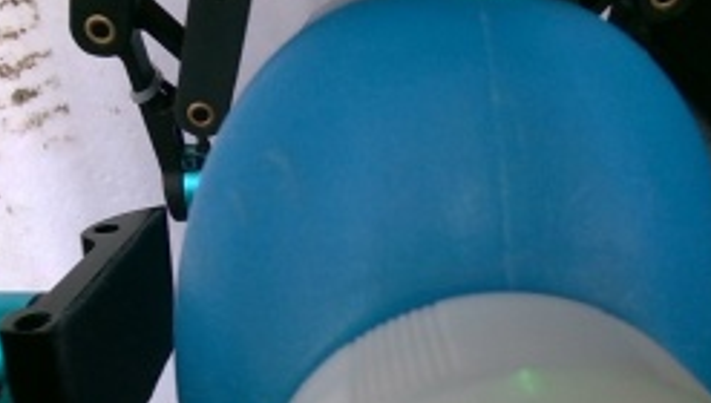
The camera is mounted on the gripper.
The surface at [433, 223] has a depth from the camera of 6.8 centimeters.
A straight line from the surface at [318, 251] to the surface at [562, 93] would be 3.2 centimeters long.
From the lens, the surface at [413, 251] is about 6.8 centimeters away.
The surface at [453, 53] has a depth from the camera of 7.1 centimeters.
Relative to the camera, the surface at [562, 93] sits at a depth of 7.0 centimeters.
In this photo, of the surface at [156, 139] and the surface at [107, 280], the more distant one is the surface at [156, 139].
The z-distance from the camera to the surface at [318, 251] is 7.2 centimeters.
